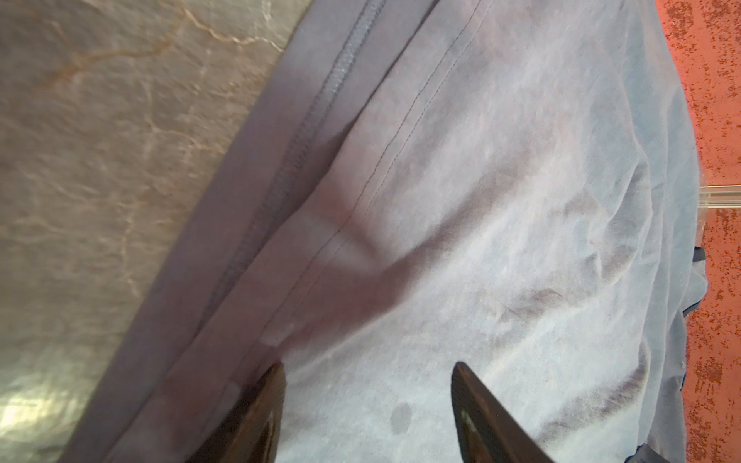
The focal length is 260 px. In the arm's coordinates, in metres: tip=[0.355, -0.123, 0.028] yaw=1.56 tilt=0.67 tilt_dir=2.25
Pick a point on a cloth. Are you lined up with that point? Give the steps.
Cloth: pixel (487, 237)
Where the gripper would land if lowered straight down: (340, 354)
Error right in the image ≈ 0.074 m
Error up in the image ≈ 0.045 m
Image right, in the arm's axes = (cos(yaw), sin(yaw)) = (cos(1.56), sin(1.56)) = (0.011, 1.000)
Image up, in the arm's axes = (-sin(yaw), cos(yaw)) = (-1.000, 0.011)
Move = error right × image right + error up × image up = 0.074 × (0.011, 1.000) + 0.045 × (-1.000, 0.011) = (-0.044, 0.074) m
Target = tip + move = (0.355, -0.123) + (-0.044, 0.074) = (0.311, -0.049) m
Distance to move = √((-0.044)² + 0.074²) = 0.086 m
Lined up (within 0.02 m)? 0.086 ≥ 0.02, so no
